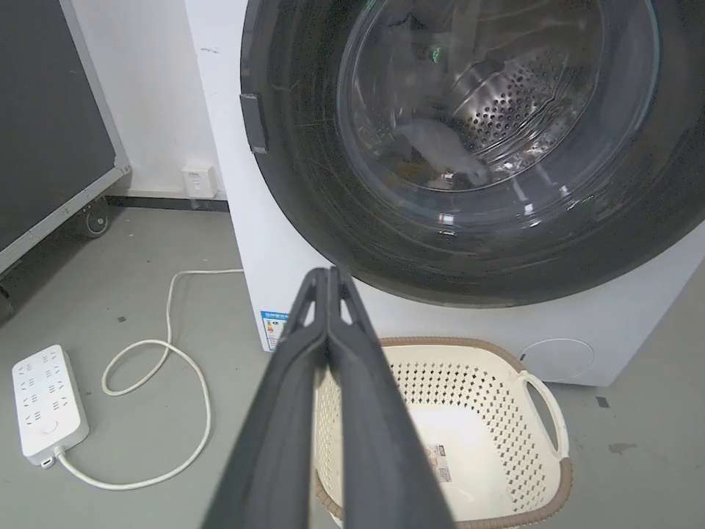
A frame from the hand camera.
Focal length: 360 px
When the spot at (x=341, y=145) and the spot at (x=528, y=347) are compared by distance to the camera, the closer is the spot at (x=341, y=145).
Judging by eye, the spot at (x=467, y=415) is 606 mm from the camera.
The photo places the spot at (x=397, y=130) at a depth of 449 mm.
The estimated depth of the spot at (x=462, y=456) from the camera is 560 mm.
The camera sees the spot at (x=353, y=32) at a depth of 370 mm.
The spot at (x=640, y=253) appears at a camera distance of 414 mm.
